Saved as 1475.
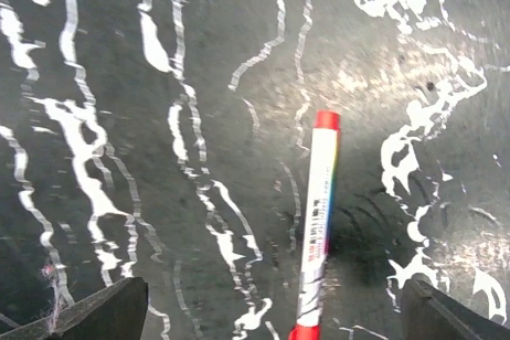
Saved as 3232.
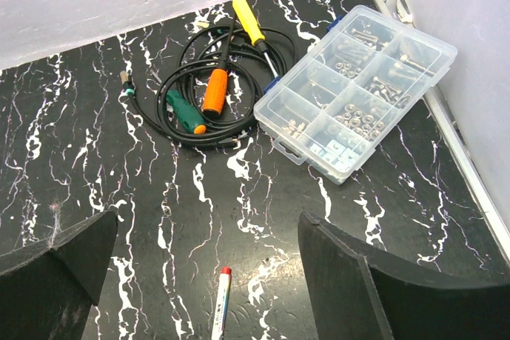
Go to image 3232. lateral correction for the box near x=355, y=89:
right
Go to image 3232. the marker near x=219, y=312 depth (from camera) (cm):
33.6
